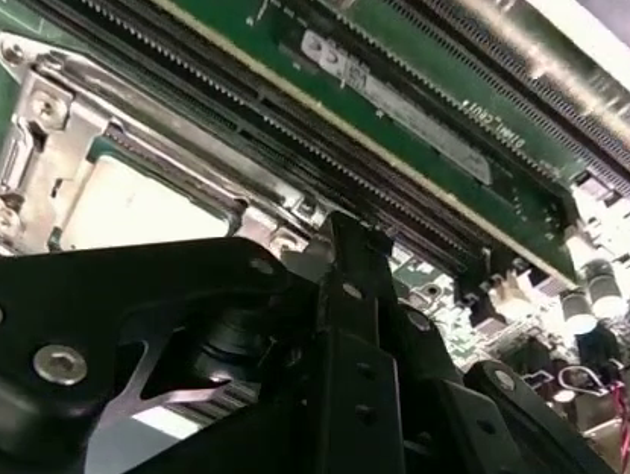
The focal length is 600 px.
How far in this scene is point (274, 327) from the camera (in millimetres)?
110

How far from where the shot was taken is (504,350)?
18.8 centimetres

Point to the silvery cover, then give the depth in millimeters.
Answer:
[137, 205], 160 millimeters

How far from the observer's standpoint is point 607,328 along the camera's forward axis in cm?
17.6

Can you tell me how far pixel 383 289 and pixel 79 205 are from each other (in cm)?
8.8

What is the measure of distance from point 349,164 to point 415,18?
1.59 inches

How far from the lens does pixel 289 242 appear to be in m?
0.16

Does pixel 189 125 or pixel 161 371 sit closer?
pixel 161 371

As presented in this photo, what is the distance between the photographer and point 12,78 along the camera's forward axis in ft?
0.49

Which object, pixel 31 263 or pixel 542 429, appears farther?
pixel 542 429

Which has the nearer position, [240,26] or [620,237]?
[240,26]

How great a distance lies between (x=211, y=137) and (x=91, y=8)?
3.8 cm

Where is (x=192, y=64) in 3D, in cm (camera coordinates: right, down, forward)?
(-2.7, -3.8, 13.5)

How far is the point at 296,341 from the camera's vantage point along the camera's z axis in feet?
0.35

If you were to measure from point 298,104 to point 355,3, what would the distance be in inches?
0.97

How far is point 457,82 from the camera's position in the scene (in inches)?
5.28

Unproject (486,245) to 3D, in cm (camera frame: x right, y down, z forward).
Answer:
(4.4, 0.2, 15.7)

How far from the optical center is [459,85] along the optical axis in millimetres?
135
